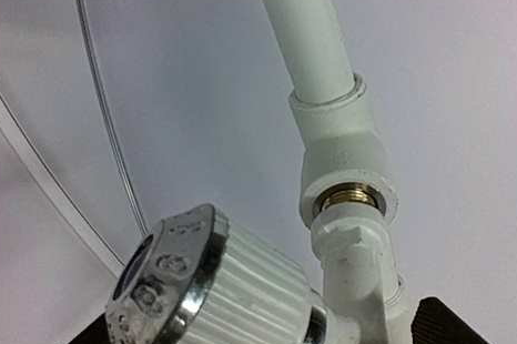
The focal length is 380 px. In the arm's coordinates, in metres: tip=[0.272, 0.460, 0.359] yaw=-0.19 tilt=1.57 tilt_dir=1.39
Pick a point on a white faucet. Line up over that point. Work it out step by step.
White faucet: pixel (354, 300)
Spot straight below the gripper: (285, 320)
Error right in the image ≈ 0.005 m
Error up in the image ≈ 0.005 m
Image right, in the arm's axes = (cos(yaw), sin(yaw)) = (cos(-0.19), sin(-0.19)) = (0.982, -0.189)
Image up, in the arm's axes = (-sin(yaw), cos(yaw)) = (0.189, 0.982)
Move = error right · image right + error up · image up = 0.005 · (0.982, -0.189) + 0.005 · (0.189, 0.982) = (0.006, 0.004) m
Goal = tip + move = (0.272, 0.460) + (0.006, 0.004) = (0.278, 0.464) m
Length of the move = √(0.006² + 0.004²) = 0.007 m
Lined up before moving (within 0.02 m)? 0.007 < 0.02, so yes
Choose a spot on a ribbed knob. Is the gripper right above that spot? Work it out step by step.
Ribbed knob: pixel (224, 300)
Spot straight below the gripper: (285, 320)
Error right in the image ≈ -0.036 m
Error up in the image ≈ -0.020 m (measured parallel to the ground, though from here the point appears above the landing spot)
Image right, in the arm's axes = (cos(yaw), sin(yaw)) = (cos(-0.19), sin(-0.19)) = (0.982, -0.189)
Image up, in the arm's axes = (-sin(yaw), cos(yaw)) = (0.189, 0.982)
Move = error right · image right + error up · image up = -0.036 · (0.982, -0.189) + (-0.020) · (0.189, 0.982) = (-0.039, -0.013) m
Goal = tip + move = (0.272, 0.460) + (-0.039, -0.013) = (0.233, 0.447) m
Length of the move = √((-0.039)² + (-0.013)²) = 0.041 m
Lined up (within 0.02 m)? 0.041 ≥ 0.02, so no
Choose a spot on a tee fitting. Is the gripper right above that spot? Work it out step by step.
Tee fitting: pixel (343, 152)
Spot straight below the gripper: (285, 320)
Error right in the image ≈ -0.007 m (measured parallel to the ground, though from here the point appears right of the landing spot)
Error up in the image ≈ 0.064 m
Image right, in the arm's axes = (cos(yaw), sin(yaw)) = (cos(-0.19), sin(-0.19)) = (0.982, -0.189)
Image up, in the arm's axes = (-sin(yaw), cos(yaw)) = (0.189, 0.982)
Move = error right · image right + error up · image up = -0.007 · (0.982, -0.189) + 0.064 · (0.189, 0.982) = (0.005, 0.064) m
Goal = tip + move = (0.272, 0.460) + (0.005, 0.064) = (0.277, 0.524) m
Length of the move = √(0.005² + 0.064²) = 0.064 m
Lined up (within 0.02 m)? 0.064 ≥ 0.02, so no
